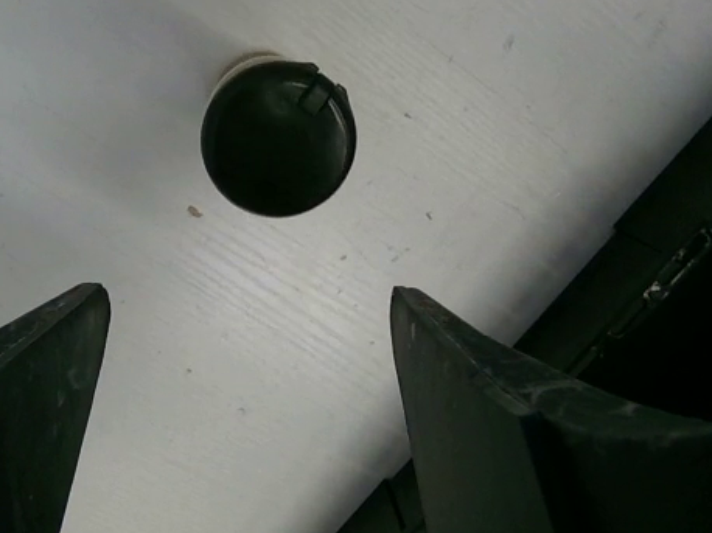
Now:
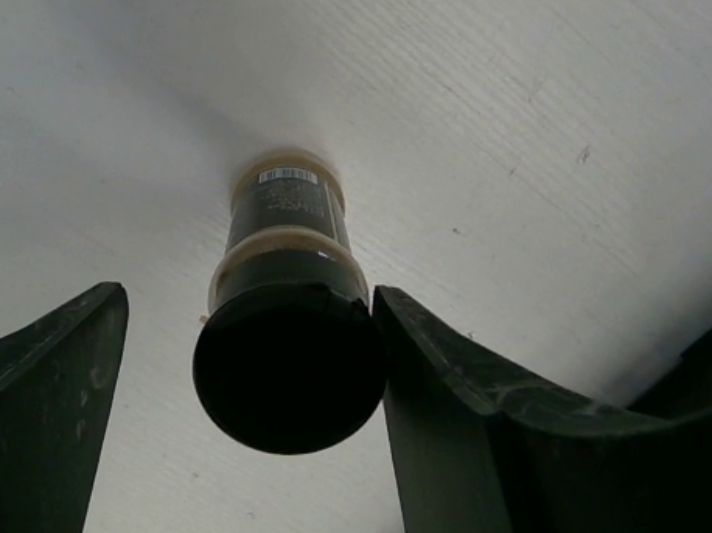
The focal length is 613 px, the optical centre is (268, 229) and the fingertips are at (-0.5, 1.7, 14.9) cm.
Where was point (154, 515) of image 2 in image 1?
[151, 415]
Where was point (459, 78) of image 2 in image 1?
out of view
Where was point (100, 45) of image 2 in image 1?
out of view
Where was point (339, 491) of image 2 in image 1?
[323, 381]
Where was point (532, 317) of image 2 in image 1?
[480, 195]
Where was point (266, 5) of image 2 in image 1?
out of view
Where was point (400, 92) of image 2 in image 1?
out of view
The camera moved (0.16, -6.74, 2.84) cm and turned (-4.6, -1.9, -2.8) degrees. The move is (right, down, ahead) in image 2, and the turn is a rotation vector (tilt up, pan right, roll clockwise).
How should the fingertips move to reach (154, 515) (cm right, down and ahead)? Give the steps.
Match in image 1: (151, 415)
Lens distortion: small
Corrected for the turn = (151, 415) rotated by (4.6, 1.9, 2.8) degrees = (167, 356)
Parallax in y = 356 - 515 = -159 px
Pixels from centre = 356 - 229 = 127 px
Depth = (focal length × move down - pixels from centre × move ahead) / parallax = (613 × (-6.74) - 127 × 2.84) / (-159) = (-4131.62 - 360.68) / (-159) = -4492.3 / (-159) = 28.3 cm
Right of the camera ≈ -5.3 cm
Down from the camera ≈ 13.3 cm
Offset = (right, down, depth) - fingertips = (-5.3, 13.3, 28.3) - (-0.5, 1.7, 14.9) = (-4.8, 11.6, 13.4) cm
Would closing now pinch that exact spot? no
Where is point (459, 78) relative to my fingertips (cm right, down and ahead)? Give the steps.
Match in image 1: out of view, so can't triangulate
Depth ≈ 20.7 cm
Right of the camera = (x - centre x) × depth / focal length = (459 - 268) × 20.7 / 613 = 6.4 cm
Down from the camera = (y - centre y) × depth / focal length = (78 - 229) × 20.7 / 613 = -5.1 cm
Offset = (right, down, depth) - fingertips = (6.4, -5.1, 20.7) - (-0.5, 1.7, 14.9) = (6.9, -6.8, 5.8) cm
Would closing now pinch that exact spot? no
